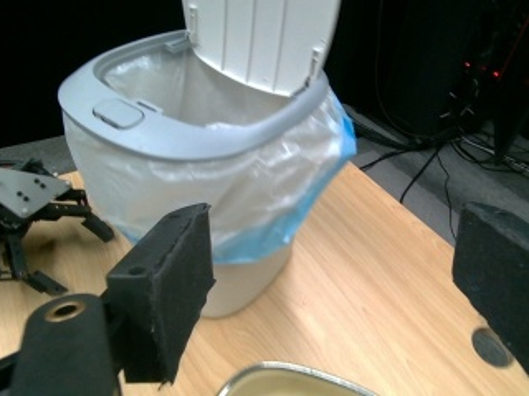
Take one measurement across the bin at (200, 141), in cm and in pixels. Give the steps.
True span ~ 22.6 cm
Opposite edges: (79, 172), (354, 141)
Apparent span = sqrt((354 - 79)**2 + (172 - 141)**2) = 277 px
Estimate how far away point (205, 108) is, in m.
0.40
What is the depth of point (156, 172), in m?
0.24
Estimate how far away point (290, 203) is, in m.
0.28
